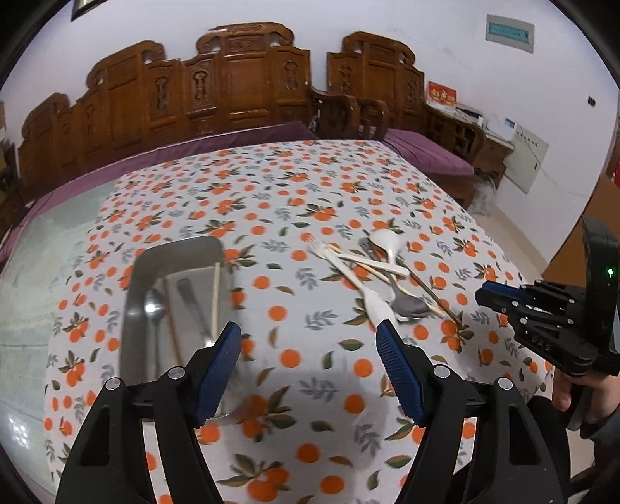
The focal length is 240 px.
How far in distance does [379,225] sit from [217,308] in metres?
0.287

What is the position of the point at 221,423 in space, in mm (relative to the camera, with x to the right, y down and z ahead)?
(-84, 153, 180)

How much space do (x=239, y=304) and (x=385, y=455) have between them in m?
0.234

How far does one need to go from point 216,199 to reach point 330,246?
0.242 meters

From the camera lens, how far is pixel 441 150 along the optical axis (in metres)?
1.053

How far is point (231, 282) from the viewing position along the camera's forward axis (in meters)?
0.295

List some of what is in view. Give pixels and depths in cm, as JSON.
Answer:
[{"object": "orange-print tabletop", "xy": [294, 186], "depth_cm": 46.1}, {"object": "metal tray", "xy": [133, 310], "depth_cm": 21.2}, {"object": "spoon", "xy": [154, 310], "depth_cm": 24.3}, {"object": "chopstick", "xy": [216, 299], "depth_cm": 27.4}]

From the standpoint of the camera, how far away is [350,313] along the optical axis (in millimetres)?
275

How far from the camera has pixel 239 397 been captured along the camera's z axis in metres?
0.201

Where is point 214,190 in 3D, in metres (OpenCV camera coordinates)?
(-0.195, -0.150, 0.446)

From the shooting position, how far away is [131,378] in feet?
0.538

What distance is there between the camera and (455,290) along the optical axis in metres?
0.305

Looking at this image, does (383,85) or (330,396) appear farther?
(383,85)

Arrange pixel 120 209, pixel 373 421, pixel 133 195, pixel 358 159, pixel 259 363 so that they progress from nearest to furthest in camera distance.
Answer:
pixel 373 421 → pixel 259 363 → pixel 120 209 → pixel 133 195 → pixel 358 159

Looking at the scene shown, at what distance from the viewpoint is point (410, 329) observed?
0.263m

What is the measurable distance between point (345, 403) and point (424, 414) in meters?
0.167

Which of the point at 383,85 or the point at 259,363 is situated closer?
the point at 259,363

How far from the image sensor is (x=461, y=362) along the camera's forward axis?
229mm
